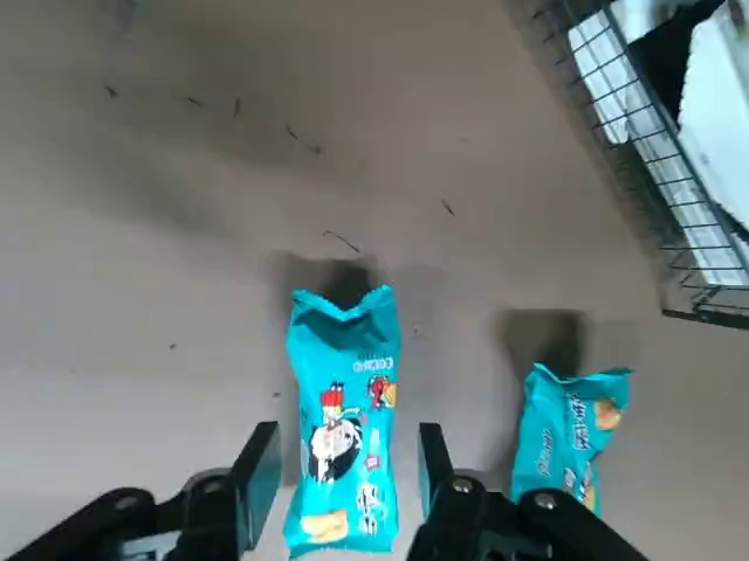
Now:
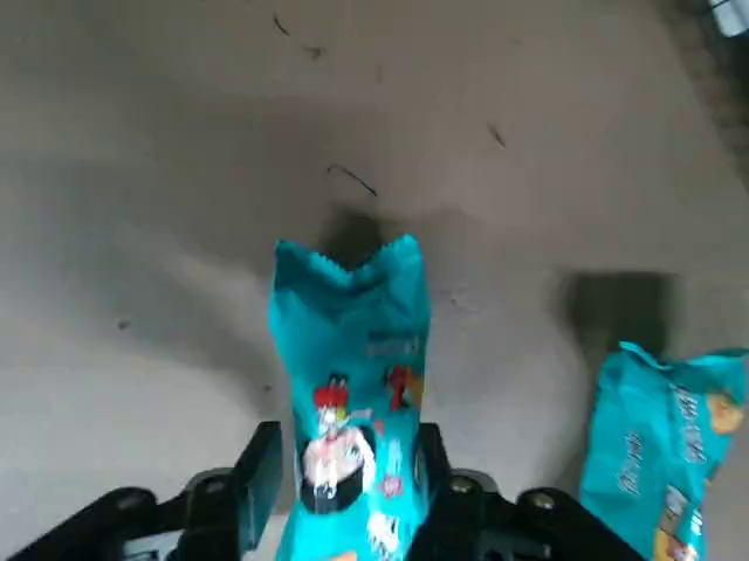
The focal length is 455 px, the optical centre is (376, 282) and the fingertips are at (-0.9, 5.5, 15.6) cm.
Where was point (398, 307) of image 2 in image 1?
[378, 336]
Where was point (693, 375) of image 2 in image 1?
[589, 387]
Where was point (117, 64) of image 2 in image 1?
[175, 161]
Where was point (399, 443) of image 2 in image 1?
[378, 432]
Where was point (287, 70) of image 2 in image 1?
[296, 163]
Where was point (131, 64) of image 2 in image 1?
[185, 161]
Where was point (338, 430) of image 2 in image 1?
[335, 421]
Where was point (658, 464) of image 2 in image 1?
[559, 452]
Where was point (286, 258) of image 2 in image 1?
[300, 301]
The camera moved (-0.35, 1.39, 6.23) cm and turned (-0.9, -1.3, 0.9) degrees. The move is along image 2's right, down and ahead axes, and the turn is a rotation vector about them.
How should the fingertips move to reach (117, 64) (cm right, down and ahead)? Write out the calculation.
Same point in image 1: (175, 161)
Lens distortion: small
Without the rotation = (175, 161) rotated by (0.9, 1.3, -0.9) degrees = (184, 158)
Disparity in y = 158 − 64 = 94 px
Pixels from centre = 158 − 282 = -124 px
Depth = (focal length × move down − pixels from centre × move ahead) / disparity = (455 × 1.39 − (-124) × 6.23) / 94 = (632.45 − (-772.52)) / 94 = 1404.97 / 94 = 14.9 cm
Right of the camera = (x − centre x) × depth / focal length = (117 − 376) × 14.9 / 455 = -8.5 cm
Down from the camera = (y − centre y) × depth / focal length = (64 − 282) × 14.9 / 455 = -7.1 cm
Offset = (right, down, depth) − fingertips = (-8.5, -7.1, 14.9) − (-0.9, 5.5, 15.6) = (-7.6, -12.6, -0.7) cm
Would the fingertips close on that exact spot? no
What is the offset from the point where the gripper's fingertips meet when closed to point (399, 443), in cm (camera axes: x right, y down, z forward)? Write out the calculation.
Same point in image 1: (378, 432)
Lens distortion: small
Without the rotation = (378, 432) rotated by (0.9, 1.3, -0.9) degrees = (391, 424)
Disparity in y = 424 − 443 = -19 px
Pixels from centre = 424 − 282 = 142 px
Depth = (focal length × move down − pixels from centre × move ahead) / disparity = (455 × 1.39 − 142 × 6.23) / (-19) = (632.45 − 884.66) / (-19) = -252.21 / (-19) = 13.3 cm
Right of the camera = (x − centre x) × depth / focal length = (399 − 376) × 13.3 / 455 = 0.7 cm
Down from the camera = (y − centre y) × depth / focal length = (443 − 282) × 13.3 / 455 = 4.7 cm
Offset = (right, down, depth) − fingertips = (0.7, 4.7, 13.3) − (-0.9, 5.5, 15.6) = (1.6, -0.8, -2.3) cm
Would the fingertips close on that exact spot? yes
